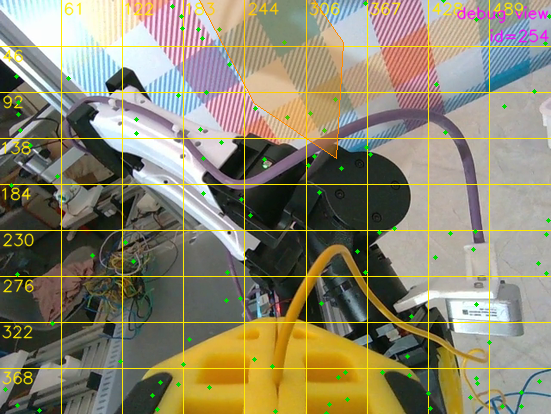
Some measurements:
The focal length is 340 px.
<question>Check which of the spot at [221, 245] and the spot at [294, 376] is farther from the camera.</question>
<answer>The spot at [221, 245].</answer>
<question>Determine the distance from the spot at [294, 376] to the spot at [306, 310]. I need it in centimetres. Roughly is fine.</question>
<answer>49 cm.</answer>
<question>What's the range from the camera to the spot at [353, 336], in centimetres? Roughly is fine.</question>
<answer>27 cm.</answer>
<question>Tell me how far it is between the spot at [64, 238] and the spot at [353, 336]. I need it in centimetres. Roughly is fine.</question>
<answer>378 cm.</answer>
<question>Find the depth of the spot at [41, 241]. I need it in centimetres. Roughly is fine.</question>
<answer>363 cm.</answer>
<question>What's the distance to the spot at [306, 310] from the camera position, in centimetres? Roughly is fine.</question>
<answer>53 cm.</answer>
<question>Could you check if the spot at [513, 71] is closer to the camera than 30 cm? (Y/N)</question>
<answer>N.</answer>
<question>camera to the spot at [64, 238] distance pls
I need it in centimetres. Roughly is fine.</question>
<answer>337 cm.</answer>
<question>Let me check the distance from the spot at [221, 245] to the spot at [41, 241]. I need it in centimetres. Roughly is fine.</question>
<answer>373 cm.</answer>
